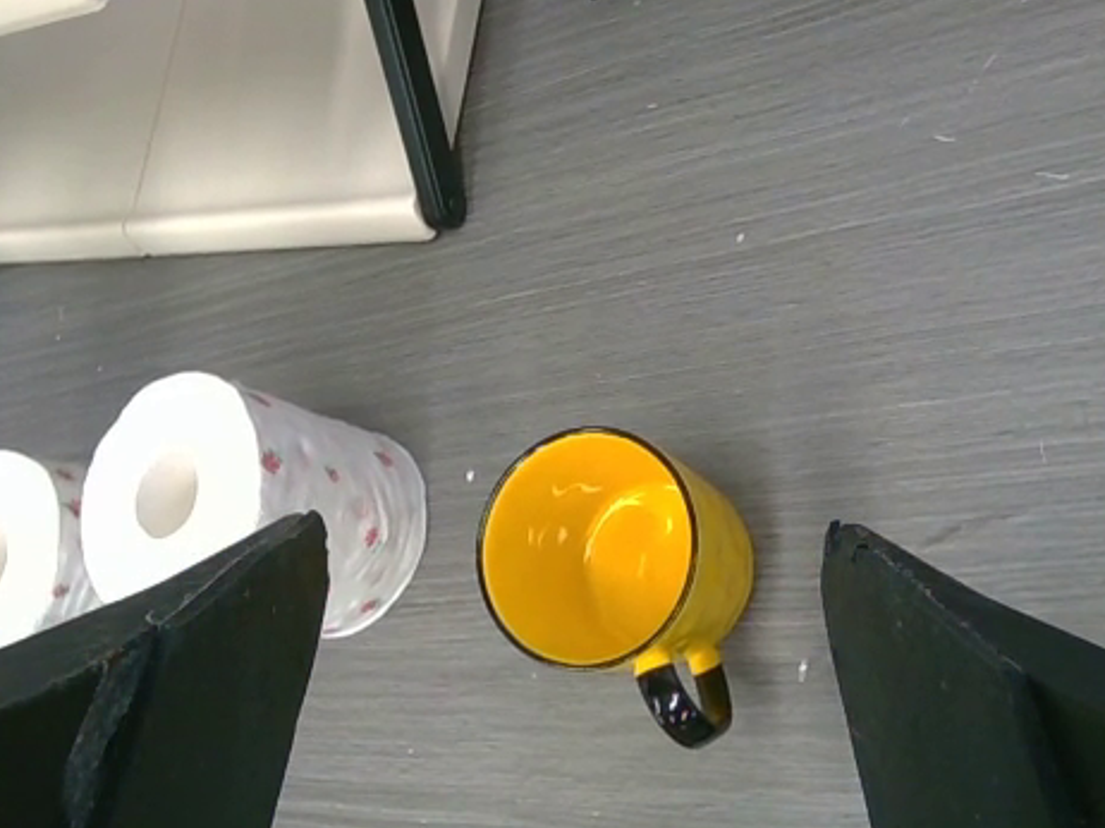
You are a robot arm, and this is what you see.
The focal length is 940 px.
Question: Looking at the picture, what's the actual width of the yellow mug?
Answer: 10.4 centimeters.

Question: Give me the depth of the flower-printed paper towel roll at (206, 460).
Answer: 38.4 centimeters.

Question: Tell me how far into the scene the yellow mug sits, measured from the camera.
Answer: 40.9 centimeters.

